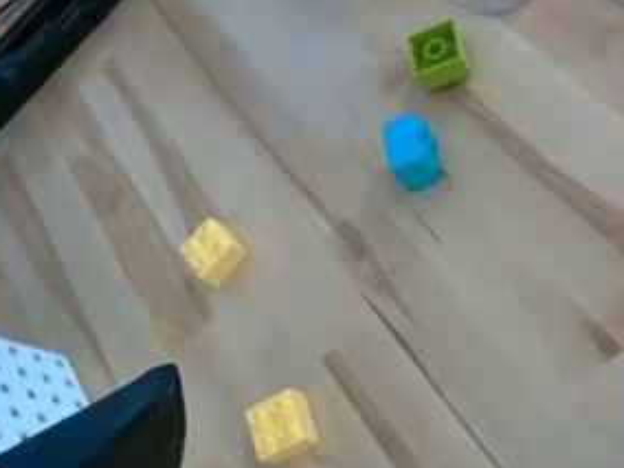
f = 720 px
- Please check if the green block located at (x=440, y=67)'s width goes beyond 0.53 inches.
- yes
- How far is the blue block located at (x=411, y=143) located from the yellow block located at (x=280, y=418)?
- About 6.8 inches.
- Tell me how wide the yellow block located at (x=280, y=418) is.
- Maybe 1.4 inches.
